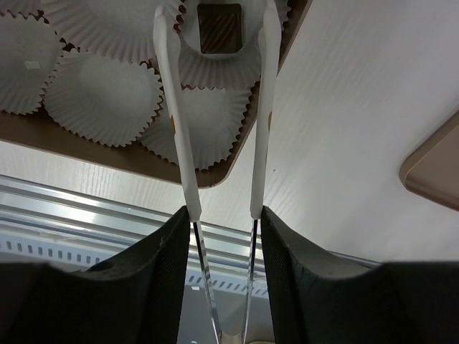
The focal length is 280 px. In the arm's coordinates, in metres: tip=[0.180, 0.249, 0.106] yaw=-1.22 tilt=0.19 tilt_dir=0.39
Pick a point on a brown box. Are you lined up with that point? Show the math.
Brown box: at (34, 130)
Spot straight below the gripper: (225, 152)
Error right in the picture ≈ -0.122 m
Error up in the picture ≈ 0.020 m
Picture right, in the arm's axes = (cos(yaw), sin(yaw)) = (cos(-1.22), sin(-1.22)) = (0.344, -0.939)
Picture up, in the arm's axes = (-sin(yaw), cos(yaw)) = (0.939, 0.344)
Move = error right × picture right + error up × picture up = -0.122 × (0.344, -0.939) + 0.020 × (0.939, 0.344) = (-0.023, 0.121) m
Target = tip + move = (0.180, 0.249) + (-0.023, 0.121) = (0.157, 0.370) m
Length of the move = √((-0.023)² + 0.121²) = 0.123 m
Lined up (within 0.02 m)? 0.123 ≥ 0.02, so no
